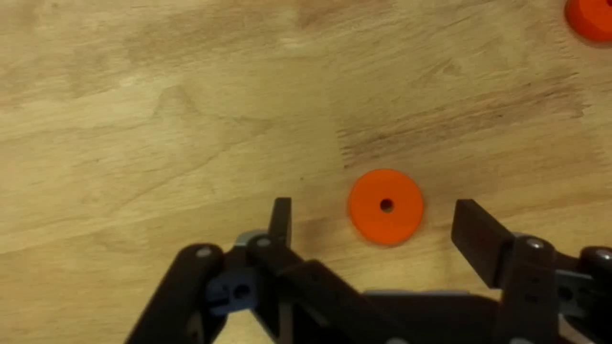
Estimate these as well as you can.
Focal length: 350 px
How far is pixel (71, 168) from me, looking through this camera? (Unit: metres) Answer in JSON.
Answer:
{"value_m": 0.191}
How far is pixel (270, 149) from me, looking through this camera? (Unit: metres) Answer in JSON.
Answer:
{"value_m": 0.189}
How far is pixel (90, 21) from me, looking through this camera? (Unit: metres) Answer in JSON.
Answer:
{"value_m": 0.206}
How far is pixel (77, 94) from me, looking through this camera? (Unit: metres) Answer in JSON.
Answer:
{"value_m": 0.198}
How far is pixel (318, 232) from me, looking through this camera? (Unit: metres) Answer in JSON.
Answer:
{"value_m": 0.181}
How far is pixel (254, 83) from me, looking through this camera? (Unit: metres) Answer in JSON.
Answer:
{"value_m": 0.195}
